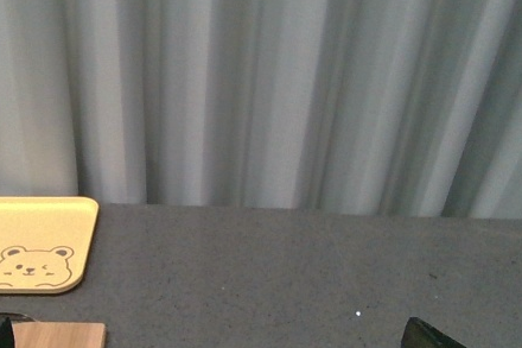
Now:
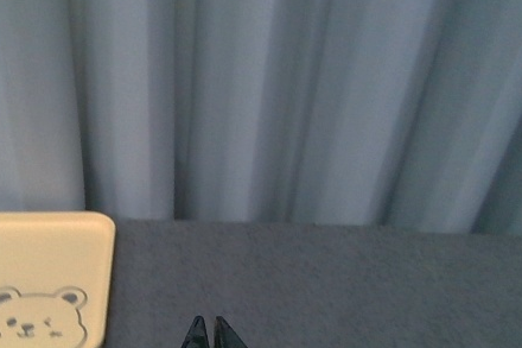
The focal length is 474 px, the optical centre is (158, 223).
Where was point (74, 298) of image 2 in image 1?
[64, 253]
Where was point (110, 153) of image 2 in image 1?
[96, 152]
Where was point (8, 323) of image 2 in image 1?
[17, 267]
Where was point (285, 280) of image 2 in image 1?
[222, 244]
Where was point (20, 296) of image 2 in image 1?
[26, 251]
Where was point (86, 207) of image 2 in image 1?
[78, 194]
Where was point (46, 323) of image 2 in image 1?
[44, 267]
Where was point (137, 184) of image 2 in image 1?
[116, 176]
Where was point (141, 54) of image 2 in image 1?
[116, 78]
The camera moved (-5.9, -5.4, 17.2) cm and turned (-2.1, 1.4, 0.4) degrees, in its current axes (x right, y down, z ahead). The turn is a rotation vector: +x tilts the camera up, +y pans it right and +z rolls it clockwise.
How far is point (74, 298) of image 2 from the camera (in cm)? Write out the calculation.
In image 1: (64, 253)
Lens distortion: small
Without the rotation = (64, 253) rotated by (2.1, -1.4, -0.4) degrees = (52, 236)
Parallax in y = 236 − 298 = -62 px
Pixels from centre = 236 − 223 = 13 px
Depth = (focal length × move down − pixels from centre × move ahead) ÷ parallax = (474 × (-5.4) − 13 × 17.2) ÷ (-62) = (-2559.6 − 223.6) ÷ (-62) = -2783.2 ÷ (-62) = 44.9 cm
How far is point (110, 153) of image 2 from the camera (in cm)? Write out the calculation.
In image 1: (96, 152)
Lens distortion: small
Without the rotation = (96, 152) rotated by (2.1, -1.4, -0.4) degrees = (83, 134)
Parallax in x = 83 − 110 = -27 px
Pixels from centre = 83 − 158 = -75 px
Depth = (focal length × move right − pixels from centre × move ahead) ÷ parallax = (474 × (-5.9) − (-75) × 17.2) ÷ (-27) = (-2796.6 − (-1290)) ÷ (-27) = -1506.6 ÷ (-27) = 55.8 cm
